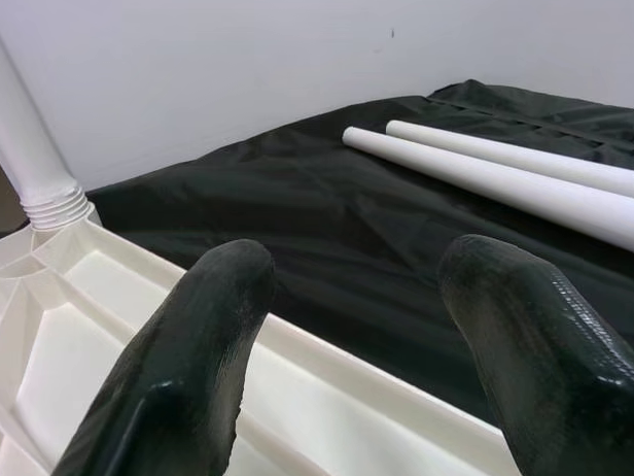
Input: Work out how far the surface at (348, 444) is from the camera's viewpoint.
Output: About 0.194 m from the camera.
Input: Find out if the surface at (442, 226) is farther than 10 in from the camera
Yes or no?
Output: yes
